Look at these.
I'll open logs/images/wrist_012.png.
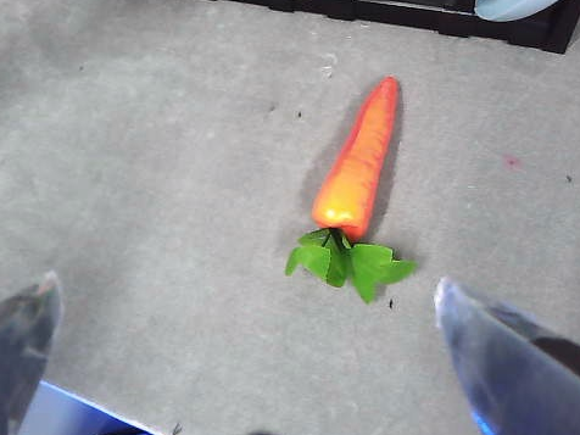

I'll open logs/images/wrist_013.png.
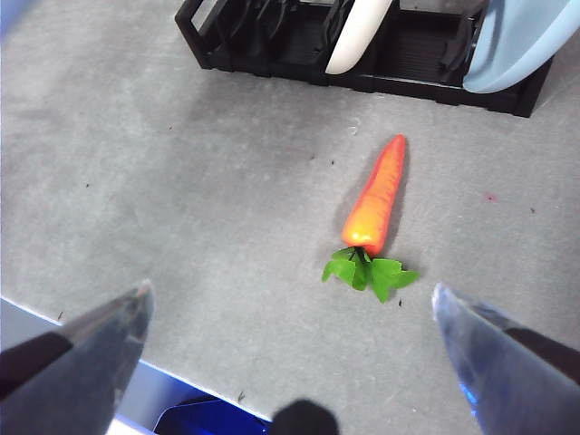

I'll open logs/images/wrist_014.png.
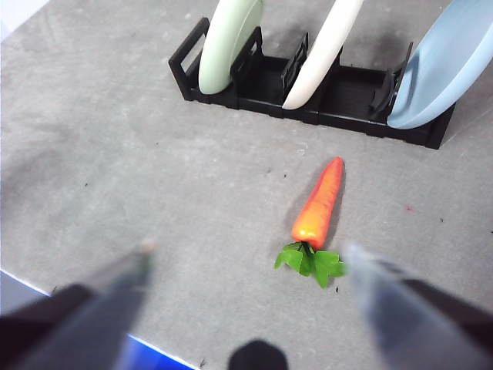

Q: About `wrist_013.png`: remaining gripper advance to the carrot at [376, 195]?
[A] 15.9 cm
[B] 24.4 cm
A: B
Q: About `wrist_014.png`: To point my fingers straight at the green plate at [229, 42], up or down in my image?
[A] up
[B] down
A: A
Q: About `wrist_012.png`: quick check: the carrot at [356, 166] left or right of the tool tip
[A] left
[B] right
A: B
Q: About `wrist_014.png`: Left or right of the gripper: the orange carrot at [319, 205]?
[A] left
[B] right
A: B
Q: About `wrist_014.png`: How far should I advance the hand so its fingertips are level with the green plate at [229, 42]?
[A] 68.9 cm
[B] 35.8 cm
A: B
